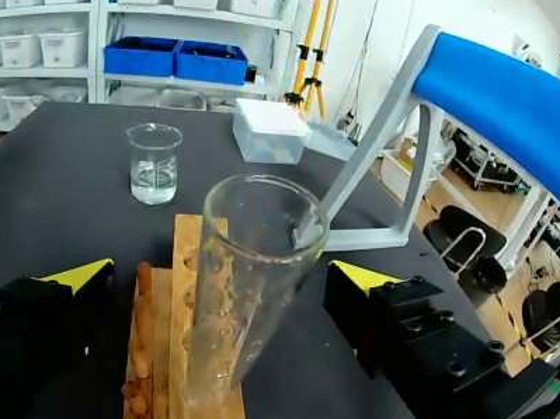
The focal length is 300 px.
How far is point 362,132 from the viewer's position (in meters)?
2.750

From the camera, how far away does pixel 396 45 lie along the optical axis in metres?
2.275

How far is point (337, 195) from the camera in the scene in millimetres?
306

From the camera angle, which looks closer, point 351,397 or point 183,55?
point 351,397

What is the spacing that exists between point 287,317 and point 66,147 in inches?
16.10

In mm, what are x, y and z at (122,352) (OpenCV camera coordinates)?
(-116, 121, 193)

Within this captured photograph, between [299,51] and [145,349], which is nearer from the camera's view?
[145,349]

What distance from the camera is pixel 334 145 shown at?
0.522 metres

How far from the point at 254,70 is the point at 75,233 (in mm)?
1661

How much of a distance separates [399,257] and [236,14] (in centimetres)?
152.7

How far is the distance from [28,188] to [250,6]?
1517mm

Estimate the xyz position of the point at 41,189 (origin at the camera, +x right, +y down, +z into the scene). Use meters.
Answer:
(-0.302, -0.013, 0.290)

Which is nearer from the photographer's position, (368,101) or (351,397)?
(351,397)

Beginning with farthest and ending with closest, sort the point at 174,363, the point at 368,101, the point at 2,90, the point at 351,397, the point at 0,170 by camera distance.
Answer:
the point at 368,101 > the point at 2,90 > the point at 0,170 > the point at 351,397 > the point at 174,363

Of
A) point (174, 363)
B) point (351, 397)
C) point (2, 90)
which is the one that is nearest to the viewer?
point (174, 363)

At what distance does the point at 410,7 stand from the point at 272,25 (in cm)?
161.9

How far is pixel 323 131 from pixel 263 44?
178.0cm

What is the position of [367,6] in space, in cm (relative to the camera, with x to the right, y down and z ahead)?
(81.9, -162.7, 198.0)

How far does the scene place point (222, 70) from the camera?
1505mm

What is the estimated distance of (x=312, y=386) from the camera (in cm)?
21.7

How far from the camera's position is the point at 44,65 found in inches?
48.56

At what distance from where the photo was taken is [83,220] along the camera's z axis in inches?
11.08

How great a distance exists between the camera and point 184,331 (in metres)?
0.147
